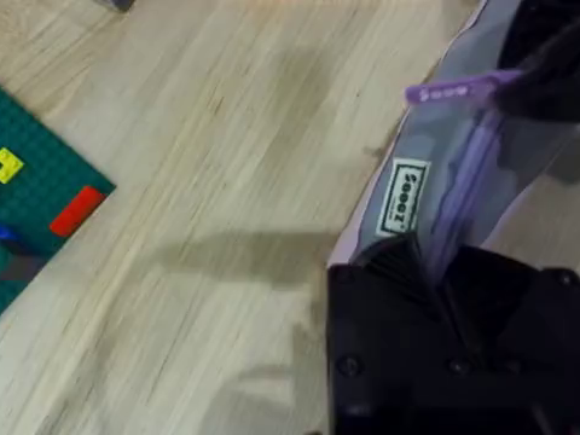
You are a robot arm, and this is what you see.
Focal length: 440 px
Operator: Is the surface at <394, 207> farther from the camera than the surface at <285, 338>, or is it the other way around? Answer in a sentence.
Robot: From the camera's viewpoint, the farther of the surface at <394, 207> and the surface at <285, 338> is the surface at <285, 338>.
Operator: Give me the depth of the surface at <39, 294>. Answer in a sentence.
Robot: Seen from the camera, the surface at <39, 294> lies at a depth of 0.266 metres.
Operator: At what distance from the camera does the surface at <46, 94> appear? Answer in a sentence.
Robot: Along the camera's viewing axis, the surface at <46, 94> is 0.287 metres out.
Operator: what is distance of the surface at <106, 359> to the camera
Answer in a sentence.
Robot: The surface at <106, 359> lies at roughly 0.258 metres from the camera.
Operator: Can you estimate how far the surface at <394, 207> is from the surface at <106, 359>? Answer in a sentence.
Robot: The surface at <106, 359> and the surface at <394, 207> sit about 0.185 metres from each other.
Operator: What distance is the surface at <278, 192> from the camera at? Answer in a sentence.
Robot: Measured from the camera, the surface at <278, 192> is 0.269 metres away.
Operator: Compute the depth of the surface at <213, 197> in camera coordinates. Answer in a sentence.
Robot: Looking through the camera, the surface at <213, 197> is about 0.270 metres away.
